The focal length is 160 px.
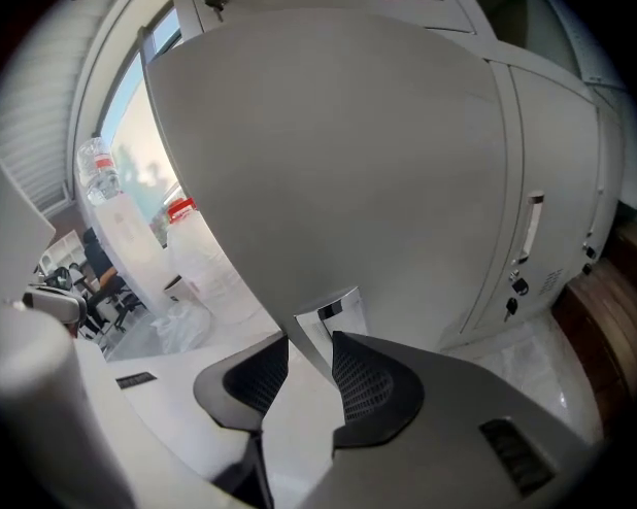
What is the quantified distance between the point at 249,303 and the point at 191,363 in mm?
361

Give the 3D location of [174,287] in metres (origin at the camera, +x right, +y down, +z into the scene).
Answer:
(-0.718, 0.168, 0.600)

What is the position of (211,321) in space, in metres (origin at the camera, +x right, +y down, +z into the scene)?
(-0.502, 0.320, 0.614)

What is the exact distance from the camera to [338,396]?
11.10 inches

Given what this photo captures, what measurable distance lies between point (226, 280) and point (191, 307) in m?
0.307

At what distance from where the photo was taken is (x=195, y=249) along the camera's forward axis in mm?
431

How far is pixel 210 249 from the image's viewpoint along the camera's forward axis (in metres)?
0.455

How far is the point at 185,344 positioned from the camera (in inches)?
18.16

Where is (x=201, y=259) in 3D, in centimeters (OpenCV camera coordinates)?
(-39.0, 1.5, 44.5)

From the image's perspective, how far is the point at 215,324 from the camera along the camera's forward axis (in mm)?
598

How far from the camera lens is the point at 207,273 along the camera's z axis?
471 mm

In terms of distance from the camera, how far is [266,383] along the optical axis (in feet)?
0.226

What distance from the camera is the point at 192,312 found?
56.4 cm

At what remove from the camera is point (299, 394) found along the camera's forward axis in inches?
12.16
